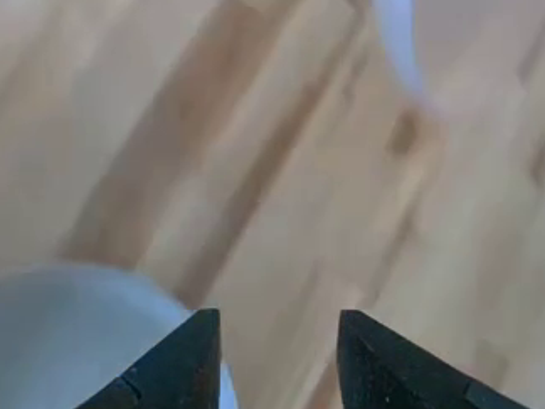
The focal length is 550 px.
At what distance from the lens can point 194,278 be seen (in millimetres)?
314

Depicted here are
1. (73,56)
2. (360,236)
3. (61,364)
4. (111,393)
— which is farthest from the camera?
(360,236)

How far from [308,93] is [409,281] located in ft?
0.462

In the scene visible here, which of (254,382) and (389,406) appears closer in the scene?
(389,406)

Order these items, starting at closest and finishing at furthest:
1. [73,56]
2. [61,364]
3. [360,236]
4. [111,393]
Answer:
[111,393], [61,364], [73,56], [360,236]

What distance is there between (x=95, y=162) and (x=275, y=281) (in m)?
0.127

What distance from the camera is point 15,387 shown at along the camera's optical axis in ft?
0.884

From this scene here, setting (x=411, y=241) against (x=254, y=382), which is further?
(x=411, y=241)

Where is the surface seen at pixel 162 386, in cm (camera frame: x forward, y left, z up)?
(6.9, 1.4, -2.4)

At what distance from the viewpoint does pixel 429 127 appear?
39.2 cm

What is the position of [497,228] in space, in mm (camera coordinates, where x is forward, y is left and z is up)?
(399, -160, -17)

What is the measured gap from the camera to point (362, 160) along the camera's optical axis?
0.368m

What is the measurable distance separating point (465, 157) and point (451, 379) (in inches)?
13.70

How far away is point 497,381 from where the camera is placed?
0.378 meters

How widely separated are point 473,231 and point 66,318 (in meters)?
0.277

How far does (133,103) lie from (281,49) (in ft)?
0.343

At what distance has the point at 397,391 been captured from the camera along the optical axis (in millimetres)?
76

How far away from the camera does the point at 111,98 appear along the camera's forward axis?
0.314 meters

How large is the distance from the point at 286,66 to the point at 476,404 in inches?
12.38

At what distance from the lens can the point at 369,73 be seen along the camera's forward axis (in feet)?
1.253

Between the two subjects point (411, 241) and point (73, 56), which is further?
point (411, 241)

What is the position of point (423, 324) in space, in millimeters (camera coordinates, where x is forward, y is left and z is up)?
(364, -99, -80)

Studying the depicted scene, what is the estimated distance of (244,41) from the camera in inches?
13.85
